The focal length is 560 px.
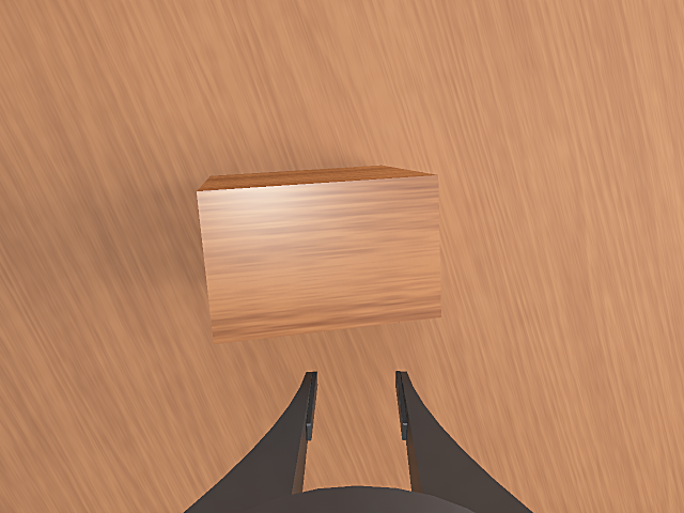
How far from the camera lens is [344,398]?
23.2 cm

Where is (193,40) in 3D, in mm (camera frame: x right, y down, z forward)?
(-51, -75, 195)

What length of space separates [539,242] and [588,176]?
0.111 ft

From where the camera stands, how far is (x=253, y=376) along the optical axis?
22.3 centimetres

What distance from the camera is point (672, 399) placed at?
261mm

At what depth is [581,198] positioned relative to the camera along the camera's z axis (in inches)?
9.14

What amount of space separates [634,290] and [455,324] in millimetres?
84

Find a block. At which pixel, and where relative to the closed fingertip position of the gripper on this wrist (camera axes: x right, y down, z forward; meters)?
[320,250], offset (-0.011, -0.041, -0.030)

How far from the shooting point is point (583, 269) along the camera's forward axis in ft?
0.784

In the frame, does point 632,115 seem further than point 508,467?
No

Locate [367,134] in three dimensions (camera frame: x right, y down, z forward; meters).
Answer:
(0.010, -0.046, 0.212)

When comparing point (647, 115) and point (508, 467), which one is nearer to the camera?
point (647, 115)

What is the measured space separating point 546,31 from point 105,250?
18.5 cm

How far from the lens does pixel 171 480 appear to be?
0.740ft

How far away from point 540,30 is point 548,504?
210 mm

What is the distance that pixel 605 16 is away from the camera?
21.8 centimetres

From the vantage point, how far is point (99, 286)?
0.676ft
